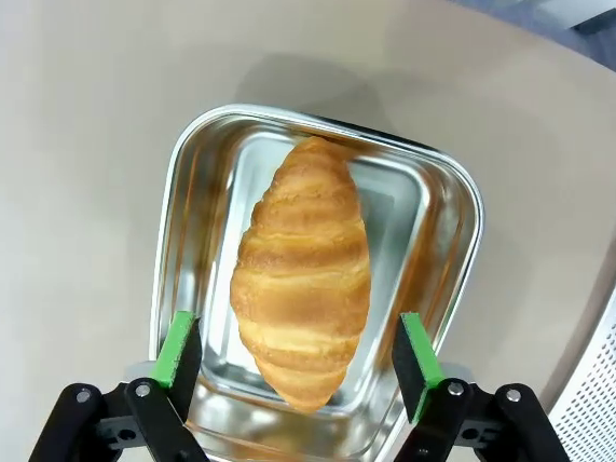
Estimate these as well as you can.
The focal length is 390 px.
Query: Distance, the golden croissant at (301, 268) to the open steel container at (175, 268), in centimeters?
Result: 5.9 centimeters
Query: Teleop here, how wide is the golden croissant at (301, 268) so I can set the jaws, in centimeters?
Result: 6.4 centimeters
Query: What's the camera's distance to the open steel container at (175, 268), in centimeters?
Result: 17.4 centimeters
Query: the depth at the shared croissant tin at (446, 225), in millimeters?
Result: 171 millimeters
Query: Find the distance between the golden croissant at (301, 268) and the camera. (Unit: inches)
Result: 6.5 inches
